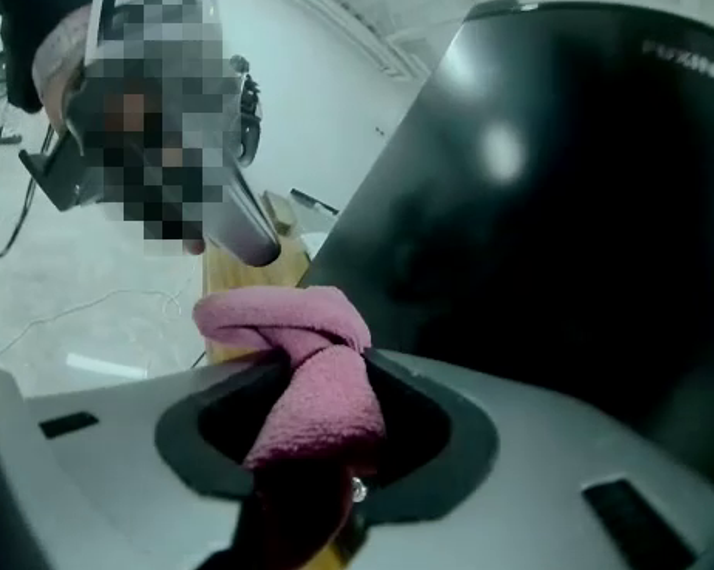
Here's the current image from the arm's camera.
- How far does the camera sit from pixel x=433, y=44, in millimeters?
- 1649 millimeters
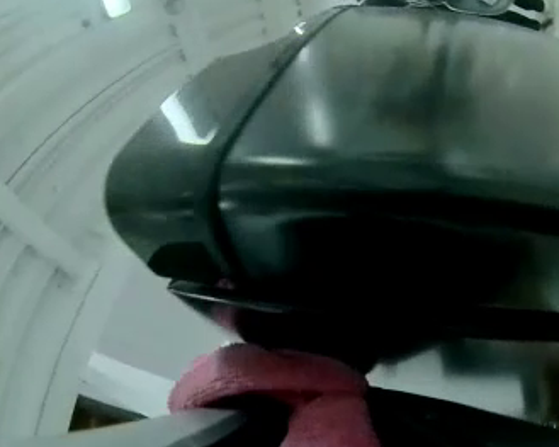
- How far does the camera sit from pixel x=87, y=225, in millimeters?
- 1643 millimeters
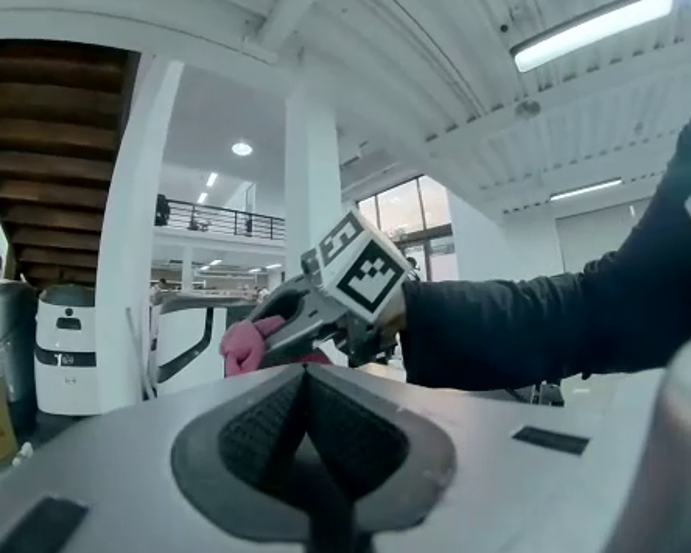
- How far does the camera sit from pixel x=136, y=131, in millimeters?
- 698 millimeters
